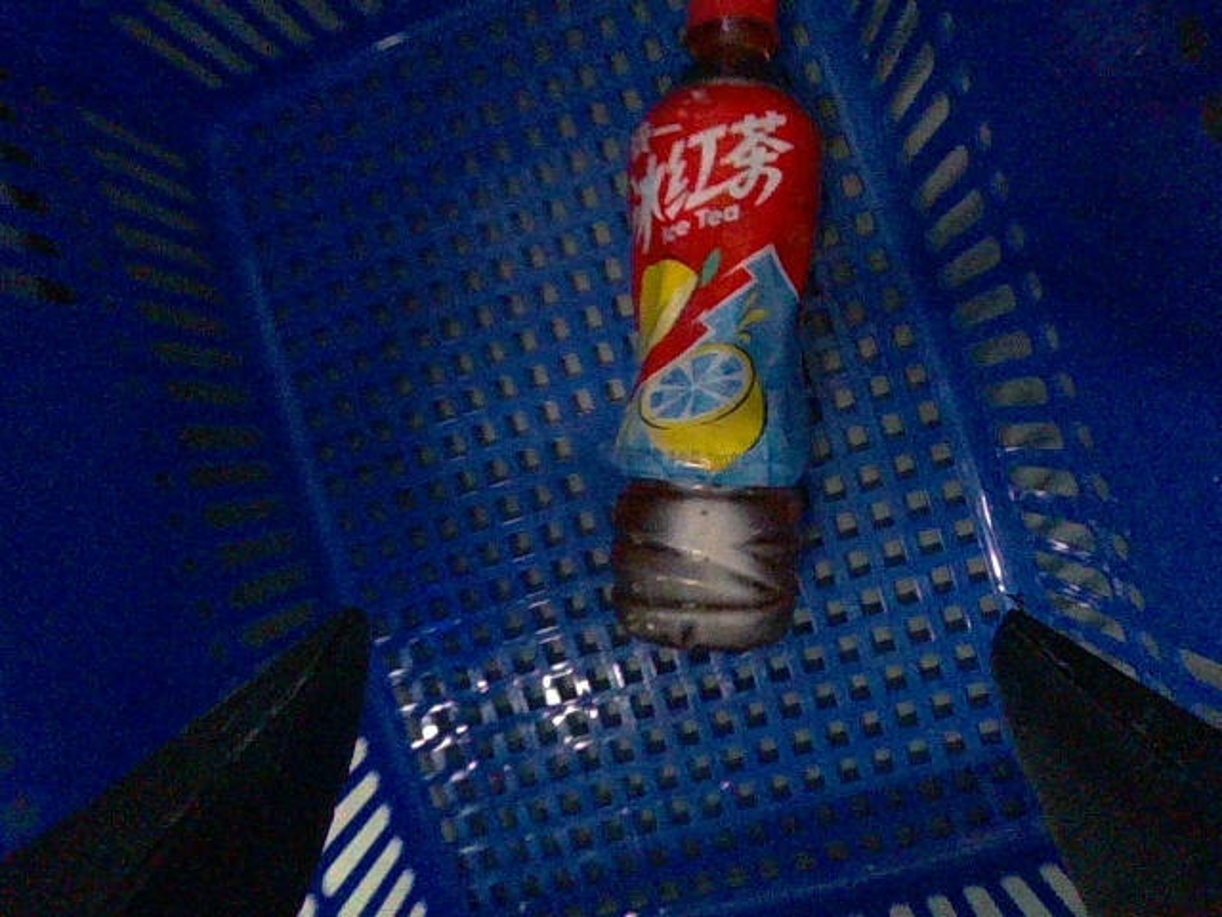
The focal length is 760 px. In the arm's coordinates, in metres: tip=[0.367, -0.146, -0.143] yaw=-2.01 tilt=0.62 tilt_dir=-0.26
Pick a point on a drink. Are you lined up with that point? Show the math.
Drink: pixel (711, 447)
Where the gripper would land if it went straight down: (692, 576)
Error right in the picture ≈ 0.007 m
Error up in the picture ≈ 0.040 m
Picture right, in the arm's axes = (cos(yaw), sin(yaw)) = (cos(-2.01), sin(-2.01)) = (-0.425, -0.905)
Picture up, in the arm's axes = (-sin(yaw), cos(yaw)) = (0.905, -0.425)
Move = error right × picture right + error up × picture up = 0.007 × (-0.425, -0.905) + 0.040 × (0.905, -0.425) = (0.033, -0.023) m
New position = tip + move = (0.367, -0.146) + (0.033, -0.023) = (0.400, -0.169) m
Distance to move = √(0.033² + (-0.023)²) = 0.040 m
Lined up (within 0.02 m)? 0.040 ≥ 0.02, so no
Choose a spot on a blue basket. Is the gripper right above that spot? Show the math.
Blue basket: pixel (316, 342)
Where the gripper would land if it went straight down: (692, 576)
Error right in the picture ≈ -0.157 m
Error up in the picture ≈ 0.090 m
Picture right, in the arm's axes = (cos(yaw), sin(yaw)) = (cos(-2.01), sin(-2.01)) = (-0.425, -0.905)
Picture up, in the arm's axes = (-sin(yaw), cos(yaw)) = (0.905, -0.425)
Move = error right × picture right + error up × picture up = -0.157 × (-0.425, -0.905) + 0.090 × (0.905, -0.425) = (0.148, 0.104) m
New position = tip + move = (0.367, -0.146) + (0.148, 0.104) = (0.515, -0.042) m
Distance to move = √(0.148² + 0.104²) = 0.181 m
Lined up (within 0.02 m)? 0.181 ≥ 0.02, so no
